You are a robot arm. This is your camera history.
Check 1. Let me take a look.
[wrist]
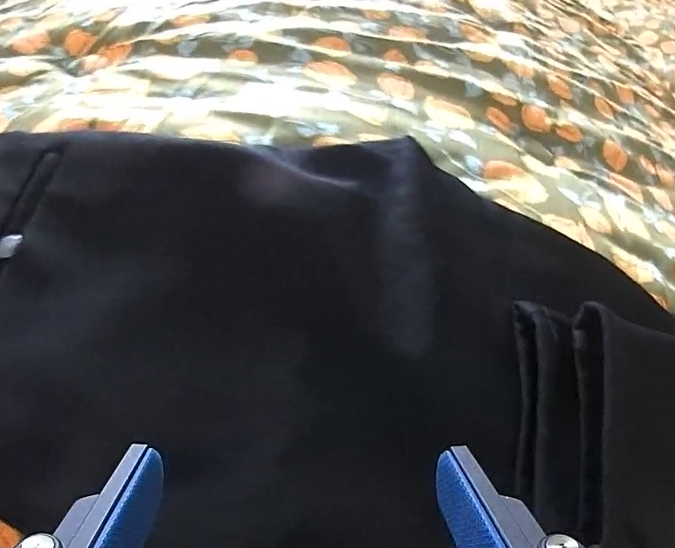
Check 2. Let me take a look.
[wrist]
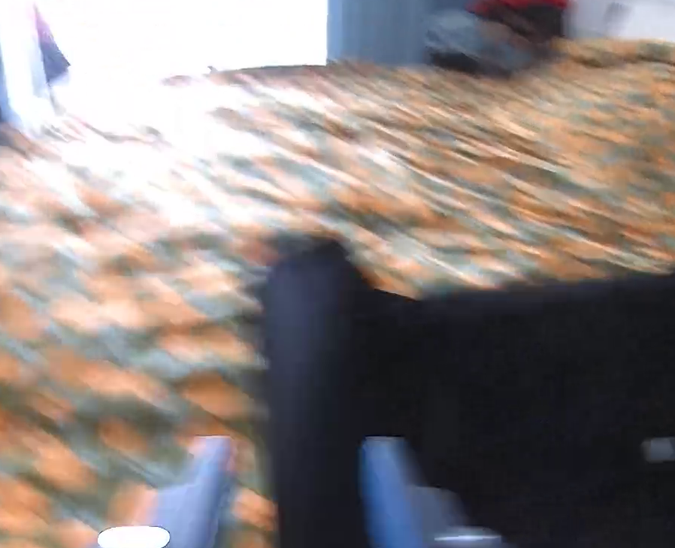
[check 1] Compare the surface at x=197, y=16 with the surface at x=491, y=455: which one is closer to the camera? surface at x=491, y=455
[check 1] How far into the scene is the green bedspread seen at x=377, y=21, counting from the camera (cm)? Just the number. 46.0
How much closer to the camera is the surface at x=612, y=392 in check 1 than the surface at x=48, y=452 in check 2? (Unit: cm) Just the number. 10.0
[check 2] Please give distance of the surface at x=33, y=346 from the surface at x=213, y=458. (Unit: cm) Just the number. 41.1
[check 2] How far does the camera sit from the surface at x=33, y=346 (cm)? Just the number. 40.0
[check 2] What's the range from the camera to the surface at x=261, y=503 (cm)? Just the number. 30.2
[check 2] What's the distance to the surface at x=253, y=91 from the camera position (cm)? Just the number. 118.7
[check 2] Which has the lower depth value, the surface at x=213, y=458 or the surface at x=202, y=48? surface at x=213, y=458
